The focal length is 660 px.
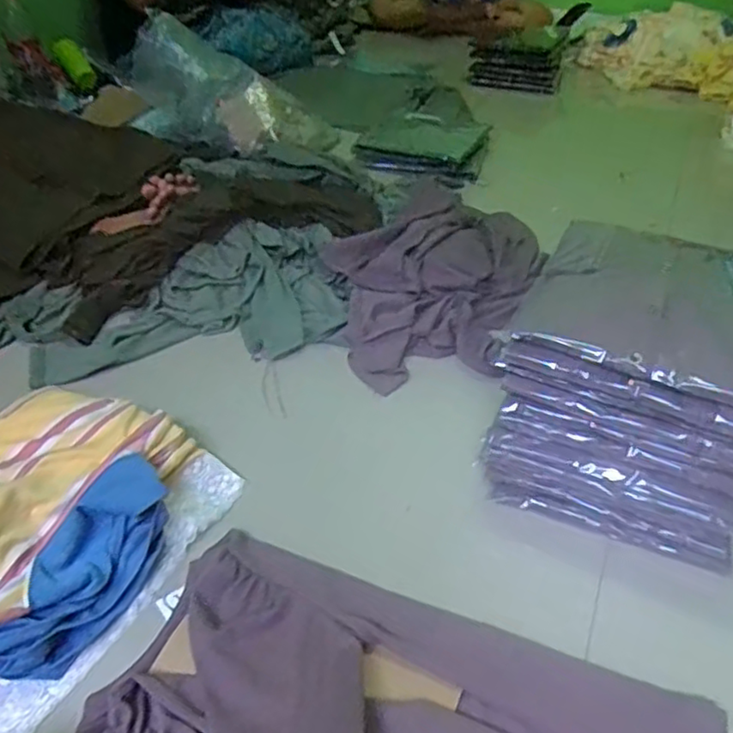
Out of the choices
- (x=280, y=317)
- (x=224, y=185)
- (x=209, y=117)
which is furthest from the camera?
(x=209, y=117)

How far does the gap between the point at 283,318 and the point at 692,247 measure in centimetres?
59.8

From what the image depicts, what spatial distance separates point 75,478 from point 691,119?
2059mm

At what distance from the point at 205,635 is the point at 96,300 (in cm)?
64.7

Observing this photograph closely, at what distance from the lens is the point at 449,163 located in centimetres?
153.5

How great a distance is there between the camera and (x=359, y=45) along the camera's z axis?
265.0cm

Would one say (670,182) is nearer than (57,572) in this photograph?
No

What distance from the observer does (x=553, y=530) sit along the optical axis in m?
0.782

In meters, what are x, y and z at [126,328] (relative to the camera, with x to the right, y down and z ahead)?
(-0.384, -0.061, 1.049)

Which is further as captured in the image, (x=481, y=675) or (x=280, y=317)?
(x=280, y=317)

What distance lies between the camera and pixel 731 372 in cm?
62.2

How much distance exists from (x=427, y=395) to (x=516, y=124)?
5.263 ft

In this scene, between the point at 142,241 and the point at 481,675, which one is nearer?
the point at 481,675

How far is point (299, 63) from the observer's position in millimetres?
2426

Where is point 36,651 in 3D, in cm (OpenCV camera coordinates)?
(-29.7, 25.6, 58.9)

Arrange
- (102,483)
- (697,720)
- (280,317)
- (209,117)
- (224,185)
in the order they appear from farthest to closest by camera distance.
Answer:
1. (209,117)
2. (224,185)
3. (280,317)
4. (102,483)
5. (697,720)

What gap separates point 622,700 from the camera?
0.599m

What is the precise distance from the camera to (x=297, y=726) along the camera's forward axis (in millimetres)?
554

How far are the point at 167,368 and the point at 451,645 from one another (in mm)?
570

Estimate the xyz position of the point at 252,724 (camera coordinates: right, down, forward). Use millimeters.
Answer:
(-97, 306, 559)

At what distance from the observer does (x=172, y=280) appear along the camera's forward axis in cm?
111.0

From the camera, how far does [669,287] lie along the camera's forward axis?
70.8 cm

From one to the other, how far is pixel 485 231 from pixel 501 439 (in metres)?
0.571
